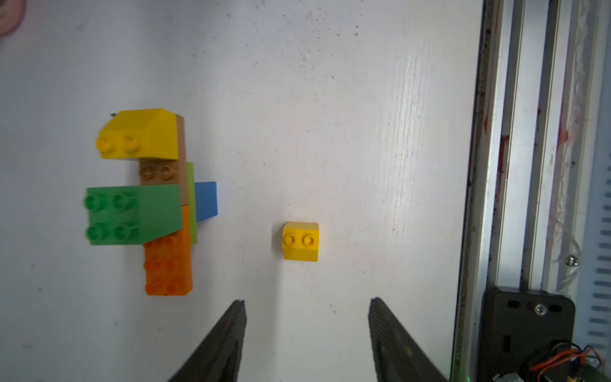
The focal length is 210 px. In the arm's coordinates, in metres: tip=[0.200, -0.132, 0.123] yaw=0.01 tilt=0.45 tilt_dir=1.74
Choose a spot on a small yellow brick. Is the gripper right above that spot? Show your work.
Small yellow brick: pixel (300, 242)
Going straight down, the gripper lands at: (312, 247)
Offset right in the image ≈ -0.010 m
Offset up in the image ≈ 0.003 m
Image right, in the arm's axes = (cos(yaw), sin(yaw)) = (cos(0.01), sin(0.01)) = (1.000, 0.010)
Image up, in the arm's axes = (-sin(yaw), cos(yaw)) = (-0.010, 1.000)
Move = offset right × image right + offset up × image up = -0.010 × (1.000, 0.010) + 0.003 × (-0.010, 1.000) = (-0.010, 0.003) m
Goal = tip + move = (0.200, -0.132) + (-0.010, 0.003) = (0.190, -0.129) m
Distance to move = √((-0.010)² + 0.003²) = 0.010 m
Lined up (within 0.02 m)? 0.010 < 0.02, so yes
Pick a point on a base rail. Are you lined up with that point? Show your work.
Base rail: pixel (515, 165)
Going straight down, the gripper lands at: (312, 247)
Offset right in the image ≈ 0.185 m
Offset up in the image ≈ 0.065 m
Image right, in the arm's axes = (cos(yaw), sin(yaw)) = (cos(0.01), sin(0.01)) = (1.000, 0.010)
Image up, in the arm's axes = (-sin(yaw), cos(yaw)) = (-0.010, 1.000)
Move = offset right × image right + offset up × image up = 0.185 × (1.000, 0.010) + 0.065 × (-0.010, 1.000) = (0.184, 0.067) m
Goal = tip + move = (0.200, -0.132) + (0.184, 0.067) = (0.384, -0.065) m
Distance to move = √(0.184² + 0.067²) = 0.196 m
Lined up (within 0.02 m)? 0.196 ≥ 0.02, so no
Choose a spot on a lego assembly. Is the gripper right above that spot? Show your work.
Lego assembly: pixel (148, 198)
Going straight down, the gripper lands at: (312, 247)
Offset right in the image ≈ -0.096 m
Offset up in the image ≈ 0.043 m
Image right, in the arm's axes = (cos(yaw), sin(yaw)) = (cos(0.01), sin(0.01)) = (1.000, 0.010)
Image up, in the arm's axes = (-sin(yaw), cos(yaw)) = (-0.010, 1.000)
Move = offset right × image right + offset up × image up = -0.096 × (1.000, 0.010) + 0.043 × (-0.010, 1.000) = (-0.096, 0.042) m
Goal = tip + move = (0.200, -0.132) + (-0.096, 0.042) = (0.104, -0.090) m
Distance to move = √((-0.096)² + 0.042²) = 0.105 m
Lined up (within 0.02 m)? 0.105 ≥ 0.02, so no
